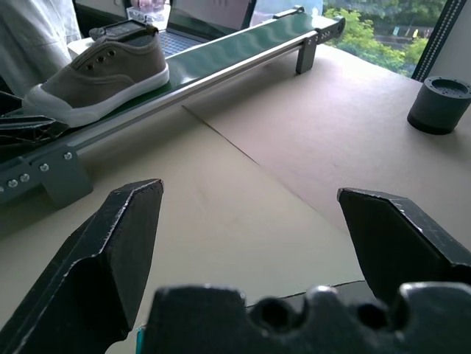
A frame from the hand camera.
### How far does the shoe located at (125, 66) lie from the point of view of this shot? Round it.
0.33 meters.

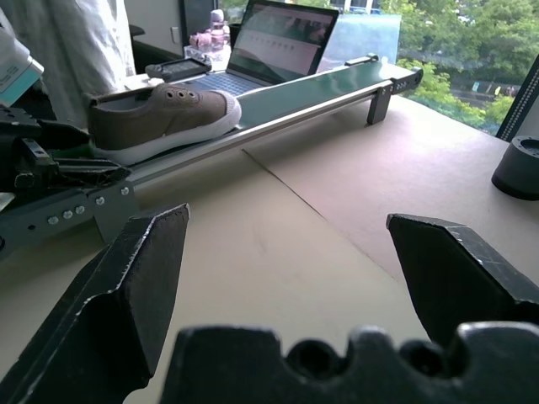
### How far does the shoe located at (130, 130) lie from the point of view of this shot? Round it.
0.32 meters.

